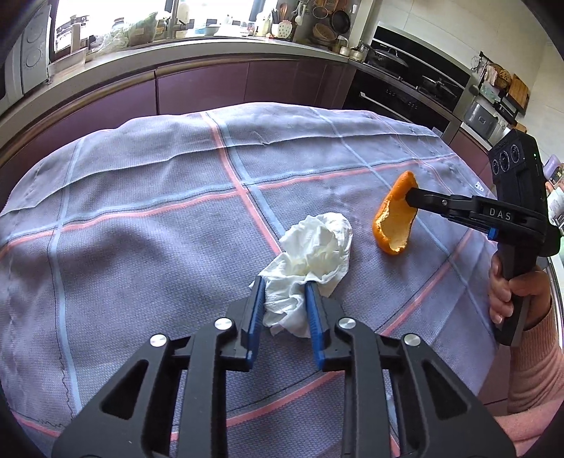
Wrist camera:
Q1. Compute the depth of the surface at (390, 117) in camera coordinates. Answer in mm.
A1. about 1279 millimeters

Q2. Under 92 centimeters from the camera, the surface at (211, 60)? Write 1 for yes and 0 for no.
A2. 1

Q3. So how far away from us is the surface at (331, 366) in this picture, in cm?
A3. about 6.4 centimeters

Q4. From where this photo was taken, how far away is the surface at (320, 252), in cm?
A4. about 12.7 centimeters

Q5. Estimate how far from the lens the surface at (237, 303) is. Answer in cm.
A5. about 9.4 centimeters

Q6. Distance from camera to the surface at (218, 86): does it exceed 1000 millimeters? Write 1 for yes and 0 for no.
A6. 0

